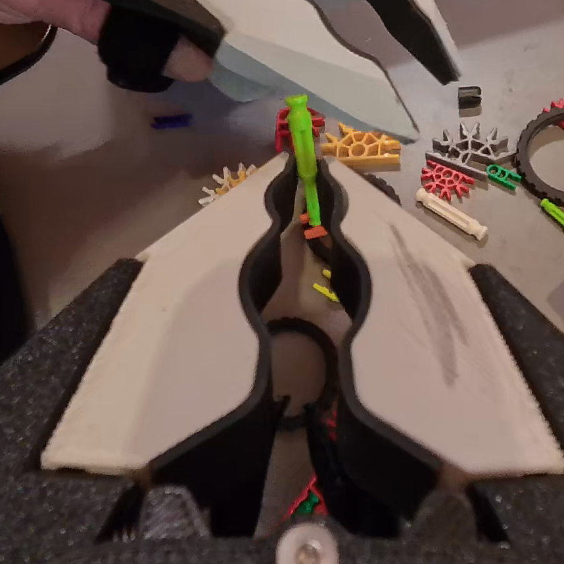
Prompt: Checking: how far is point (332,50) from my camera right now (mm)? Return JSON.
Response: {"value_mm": 136}

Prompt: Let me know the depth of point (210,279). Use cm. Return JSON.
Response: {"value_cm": 9.3}

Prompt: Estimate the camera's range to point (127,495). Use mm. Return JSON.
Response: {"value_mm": 65}

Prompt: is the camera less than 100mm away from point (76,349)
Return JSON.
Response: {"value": true}

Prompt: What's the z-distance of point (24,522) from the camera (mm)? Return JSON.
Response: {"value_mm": 63}

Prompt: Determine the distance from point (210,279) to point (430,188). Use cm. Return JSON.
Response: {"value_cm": 15.8}

